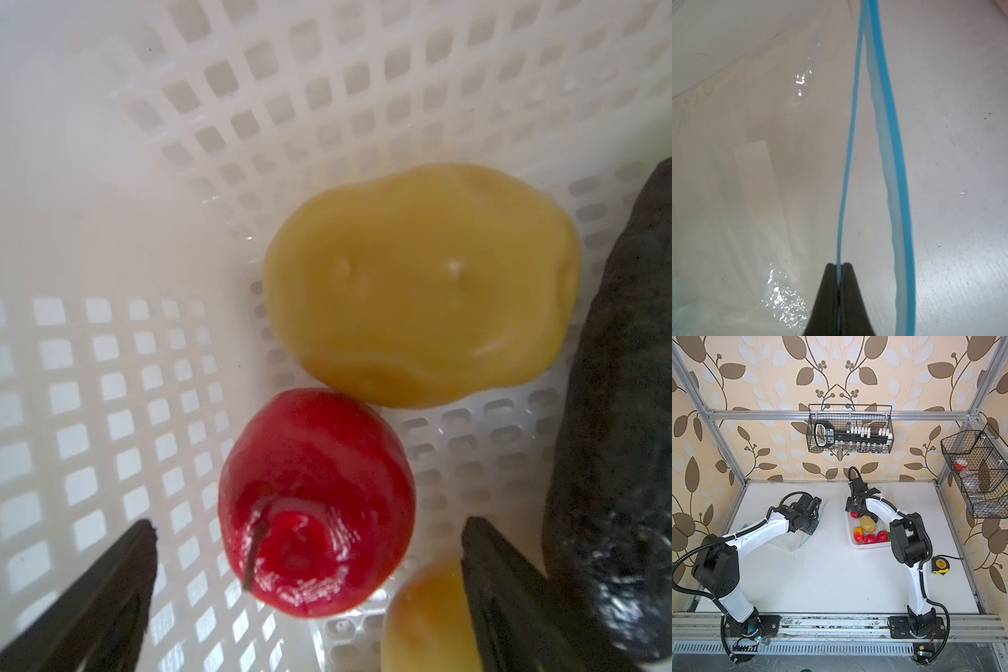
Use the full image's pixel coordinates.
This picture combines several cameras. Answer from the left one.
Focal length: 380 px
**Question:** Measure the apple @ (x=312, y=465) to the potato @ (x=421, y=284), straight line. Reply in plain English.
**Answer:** 5.3 centimetres or so.

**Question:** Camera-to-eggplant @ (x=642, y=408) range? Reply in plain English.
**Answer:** Depth: 10.9 centimetres.

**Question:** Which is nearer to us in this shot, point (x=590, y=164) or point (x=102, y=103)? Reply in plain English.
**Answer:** The nearer one is point (x=102, y=103).

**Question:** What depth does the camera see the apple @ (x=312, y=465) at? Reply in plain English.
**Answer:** I'd say 10.2 centimetres.

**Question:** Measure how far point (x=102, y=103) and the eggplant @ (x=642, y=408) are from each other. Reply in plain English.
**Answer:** About 15.5 centimetres, straight-line.

